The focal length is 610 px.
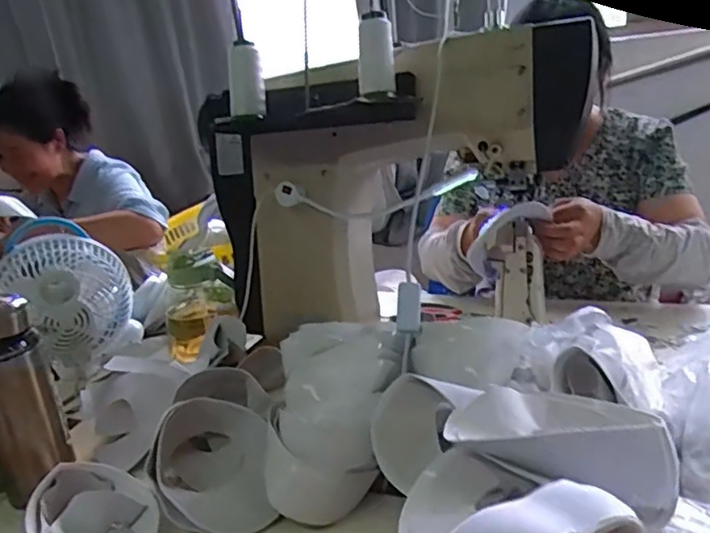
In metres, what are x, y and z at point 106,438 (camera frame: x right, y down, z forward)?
(-0.313, 0.216, 0.771)

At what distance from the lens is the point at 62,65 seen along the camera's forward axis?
2212mm

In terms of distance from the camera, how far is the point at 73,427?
809 mm

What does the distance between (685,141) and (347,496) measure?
5.877ft

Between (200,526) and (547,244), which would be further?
(547,244)

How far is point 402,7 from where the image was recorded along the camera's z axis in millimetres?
1911

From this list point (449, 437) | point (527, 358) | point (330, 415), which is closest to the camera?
point (449, 437)

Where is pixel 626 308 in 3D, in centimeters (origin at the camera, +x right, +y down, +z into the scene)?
(44.9, 7.0, 101.4)

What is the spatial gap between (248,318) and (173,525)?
346 millimetres

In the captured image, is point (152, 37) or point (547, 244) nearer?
point (547, 244)

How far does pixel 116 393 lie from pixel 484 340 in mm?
462

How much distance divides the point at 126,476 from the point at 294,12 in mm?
2093

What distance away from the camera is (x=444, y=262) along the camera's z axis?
108.3cm

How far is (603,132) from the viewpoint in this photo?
1.07 metres

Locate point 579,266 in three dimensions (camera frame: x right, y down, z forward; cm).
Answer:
(38.7, 0.1, 105.6)

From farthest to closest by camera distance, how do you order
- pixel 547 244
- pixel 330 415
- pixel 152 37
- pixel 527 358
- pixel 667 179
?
pixel 152 37, pixel 667 179, pixel 547 244, pixel 527 358, pixel 330 415

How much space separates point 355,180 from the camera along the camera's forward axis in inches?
36.27

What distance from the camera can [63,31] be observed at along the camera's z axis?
7.258 feet

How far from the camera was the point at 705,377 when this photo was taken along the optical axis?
1.917 feet

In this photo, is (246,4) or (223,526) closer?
(223,526)

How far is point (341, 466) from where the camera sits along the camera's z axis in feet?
2.00

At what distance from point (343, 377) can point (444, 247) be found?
1.626 ft

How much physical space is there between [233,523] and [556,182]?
766 millimetres
